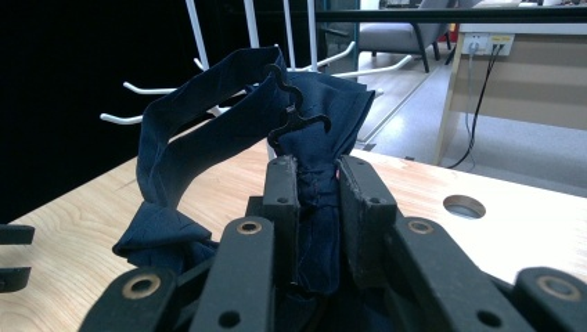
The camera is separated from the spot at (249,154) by 0.547 m.
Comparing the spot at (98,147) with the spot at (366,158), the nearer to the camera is the spot at (366,158).
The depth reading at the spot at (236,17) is 1.245 m.
